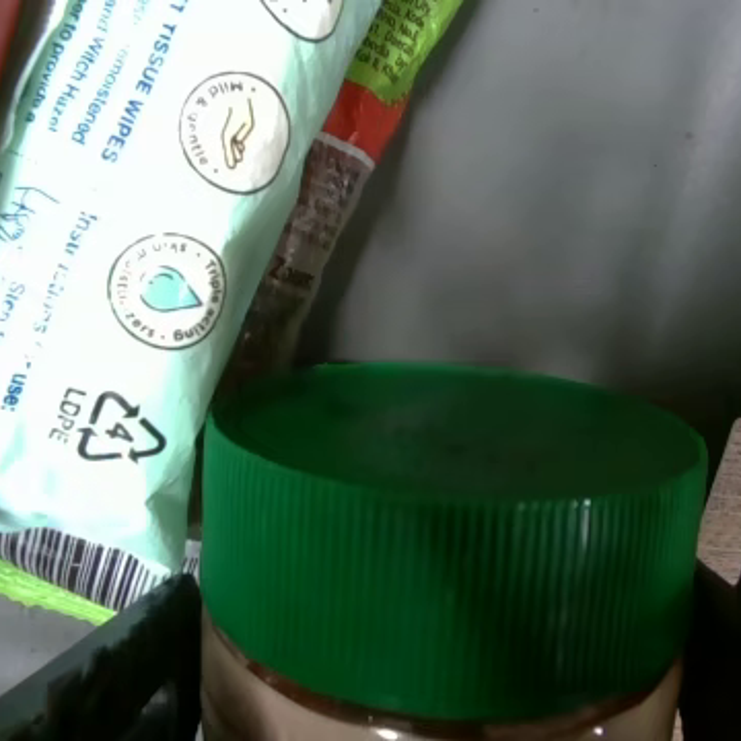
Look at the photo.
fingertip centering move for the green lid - right by 0.2 cm, up by 3.3 cm
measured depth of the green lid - 6.4 cm
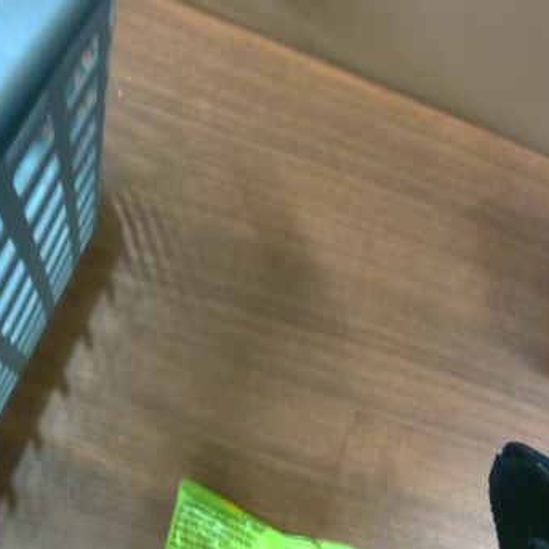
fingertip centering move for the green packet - left by 0.7 cm, down by 20.1 cm
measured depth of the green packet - 31.1 cm
